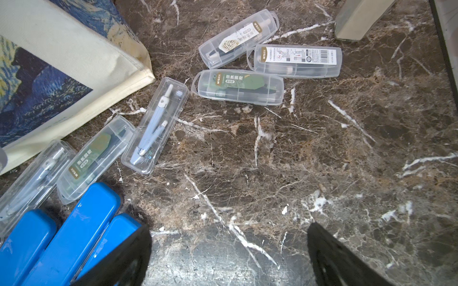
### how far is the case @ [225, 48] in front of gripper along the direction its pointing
Depth-wise, along the approach, the case @ [225, 48] lies in front of the fingers by 221 mm.

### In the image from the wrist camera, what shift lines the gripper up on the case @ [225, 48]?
Along its own axes, the gripper should go toward the case @ [225, 48] by 7 mm left and 98 mm up.

